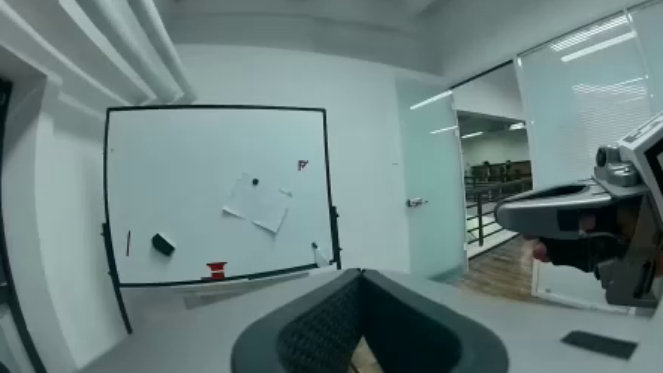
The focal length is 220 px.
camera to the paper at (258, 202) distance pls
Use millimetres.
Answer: 1082 mm
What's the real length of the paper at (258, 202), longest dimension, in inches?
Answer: 11.7 in
